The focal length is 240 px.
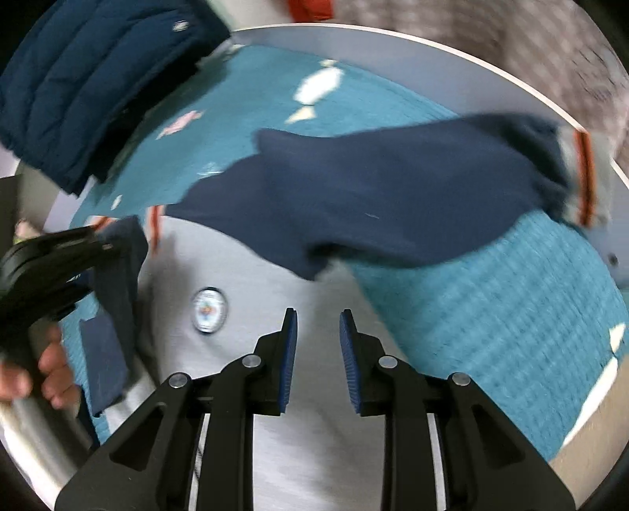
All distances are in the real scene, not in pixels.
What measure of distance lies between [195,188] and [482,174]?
347 mm

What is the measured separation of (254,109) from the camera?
344mm

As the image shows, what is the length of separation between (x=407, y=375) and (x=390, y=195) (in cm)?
16.8

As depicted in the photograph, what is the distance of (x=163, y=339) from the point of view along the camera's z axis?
232mm

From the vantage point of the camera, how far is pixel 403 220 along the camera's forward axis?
19.2 cm

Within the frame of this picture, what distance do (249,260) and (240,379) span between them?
0.176 metres

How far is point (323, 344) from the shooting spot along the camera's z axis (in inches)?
7.02

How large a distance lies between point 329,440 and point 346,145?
0.277 meters

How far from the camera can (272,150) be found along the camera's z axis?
0.231 m

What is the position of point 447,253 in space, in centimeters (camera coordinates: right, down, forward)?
(10.6, -0.2, 17.2)

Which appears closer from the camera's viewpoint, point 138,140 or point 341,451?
point 341,451

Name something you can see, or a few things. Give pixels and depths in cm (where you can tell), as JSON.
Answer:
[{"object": "round badge", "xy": [208, 310], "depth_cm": 22.8}, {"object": "dark blue puffer coat", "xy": [79, 86]}]

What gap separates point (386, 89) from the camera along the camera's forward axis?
25.9 centimetres

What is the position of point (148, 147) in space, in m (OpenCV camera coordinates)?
(-0.437, -0.284, 0.481)

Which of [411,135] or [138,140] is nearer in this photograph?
[411,135]

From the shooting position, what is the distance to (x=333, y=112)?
0.274m

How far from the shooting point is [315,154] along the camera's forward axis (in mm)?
239

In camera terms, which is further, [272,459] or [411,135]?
[411,135]
